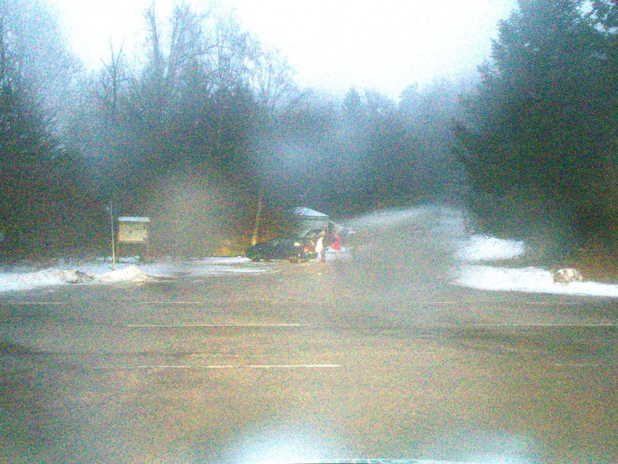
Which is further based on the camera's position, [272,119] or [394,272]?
[272,119]

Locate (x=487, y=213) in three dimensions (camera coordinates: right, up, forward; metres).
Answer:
(10.43, 1.02, 36.09)

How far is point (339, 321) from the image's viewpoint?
10.8 m

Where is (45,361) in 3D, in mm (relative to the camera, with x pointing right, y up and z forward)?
(-3177, -1494, 7698)

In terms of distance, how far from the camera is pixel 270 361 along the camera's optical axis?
8060mm

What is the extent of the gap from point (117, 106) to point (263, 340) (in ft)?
89.9

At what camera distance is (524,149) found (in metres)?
33.9

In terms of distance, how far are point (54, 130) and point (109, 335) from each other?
16810 millimetres

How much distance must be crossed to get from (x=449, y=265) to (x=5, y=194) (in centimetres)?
2204

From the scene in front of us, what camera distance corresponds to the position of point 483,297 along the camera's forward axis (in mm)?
15979

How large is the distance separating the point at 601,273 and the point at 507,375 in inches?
654

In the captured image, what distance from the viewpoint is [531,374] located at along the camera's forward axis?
6.88m

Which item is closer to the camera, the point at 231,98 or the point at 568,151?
the point at 568,151

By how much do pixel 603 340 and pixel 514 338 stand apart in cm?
144

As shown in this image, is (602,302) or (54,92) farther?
(54,92)

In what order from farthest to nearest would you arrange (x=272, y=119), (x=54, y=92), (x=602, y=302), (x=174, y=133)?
(x=272, y=119)
(x=174, y=133)
(x=54, y=92)
(x=602, y=302)

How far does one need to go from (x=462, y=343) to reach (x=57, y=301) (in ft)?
31.5

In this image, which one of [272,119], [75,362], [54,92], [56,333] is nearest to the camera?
[75,362]

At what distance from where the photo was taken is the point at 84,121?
27006mm

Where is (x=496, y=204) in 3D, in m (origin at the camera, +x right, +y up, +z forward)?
(10.47, 1.46, 34.47)

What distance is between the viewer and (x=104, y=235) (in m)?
29.9

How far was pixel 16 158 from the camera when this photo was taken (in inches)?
1027

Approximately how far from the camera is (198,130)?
33797 mm
